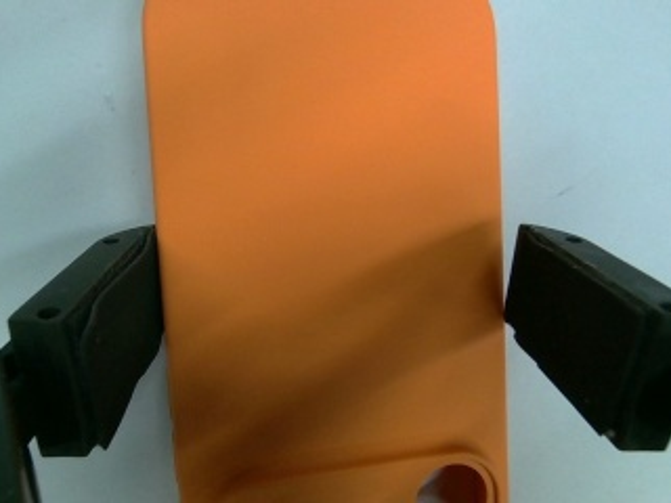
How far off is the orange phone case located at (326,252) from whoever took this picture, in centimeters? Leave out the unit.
8.7
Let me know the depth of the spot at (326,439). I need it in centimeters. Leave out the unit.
8.9
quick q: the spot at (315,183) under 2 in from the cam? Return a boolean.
false
